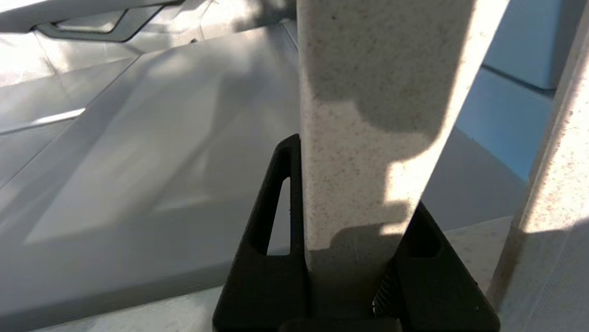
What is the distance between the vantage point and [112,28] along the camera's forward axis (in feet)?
2.17

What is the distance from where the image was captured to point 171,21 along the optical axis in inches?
27.51

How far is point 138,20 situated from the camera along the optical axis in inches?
25.74

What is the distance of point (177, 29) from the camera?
0.72 m

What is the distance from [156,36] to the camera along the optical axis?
71.2 cm

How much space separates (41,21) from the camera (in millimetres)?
637

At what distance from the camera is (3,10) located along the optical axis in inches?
24.62

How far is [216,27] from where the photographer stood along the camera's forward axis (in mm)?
750

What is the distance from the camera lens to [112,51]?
0.72 m
